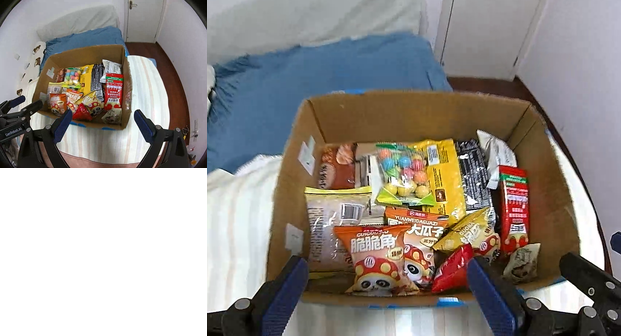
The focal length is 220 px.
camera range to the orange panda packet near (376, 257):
7.8 in
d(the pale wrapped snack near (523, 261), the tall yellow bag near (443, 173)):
5.9 in
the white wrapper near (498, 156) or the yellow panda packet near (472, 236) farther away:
The white wrapper
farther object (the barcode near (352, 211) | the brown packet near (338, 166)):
The brown packet
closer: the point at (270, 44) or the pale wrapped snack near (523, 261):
The pale wrapped snack near (523, 261)
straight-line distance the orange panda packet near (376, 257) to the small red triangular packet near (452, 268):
3.2 in
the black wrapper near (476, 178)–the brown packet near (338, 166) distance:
7.3 in
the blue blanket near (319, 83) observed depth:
34.9 in
